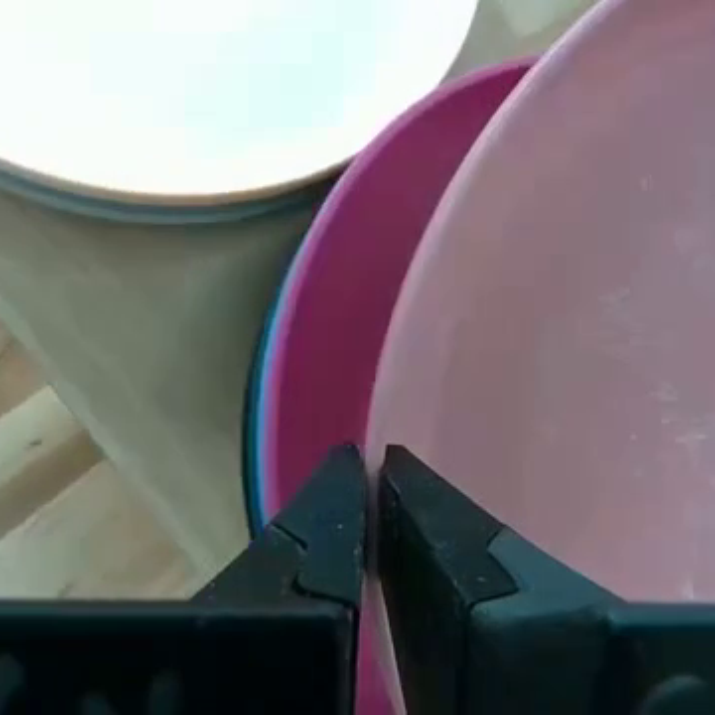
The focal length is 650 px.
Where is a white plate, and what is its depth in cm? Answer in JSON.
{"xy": [163, 102], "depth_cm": 17.4}
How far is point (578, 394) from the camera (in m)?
0.119
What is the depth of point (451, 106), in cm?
16.1
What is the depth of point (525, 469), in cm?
11.7
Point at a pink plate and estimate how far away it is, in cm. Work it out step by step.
Location: (348, 267)
Endpoints: (261, 502), (445, 86)
Size in pixels = √((445 - 261)² + (502 - 86)²) = 455 px
Physical size ≈ 11.0 cm
Distance from the camera = focal length · physical size / size in pixels = 650 · 11.0 / 455 = 15.7 cm
